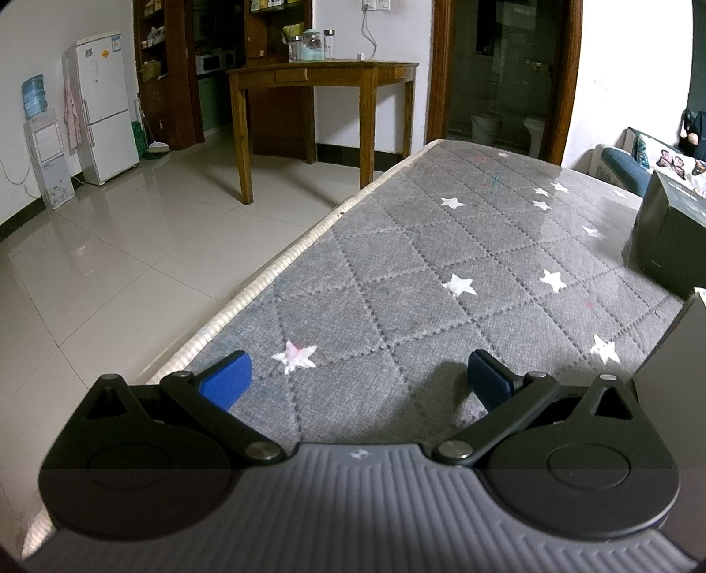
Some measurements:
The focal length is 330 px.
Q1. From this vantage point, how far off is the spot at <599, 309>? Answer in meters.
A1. About 0.189 m.

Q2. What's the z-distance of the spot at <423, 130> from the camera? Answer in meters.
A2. About 1.942 m.

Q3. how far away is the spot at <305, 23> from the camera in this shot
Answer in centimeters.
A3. About 174.7 cm.

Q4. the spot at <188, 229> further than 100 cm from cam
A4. Yes.

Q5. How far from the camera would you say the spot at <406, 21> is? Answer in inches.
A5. About 60.6 in.

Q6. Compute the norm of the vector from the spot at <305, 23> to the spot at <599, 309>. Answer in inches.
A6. About 94.9 in.

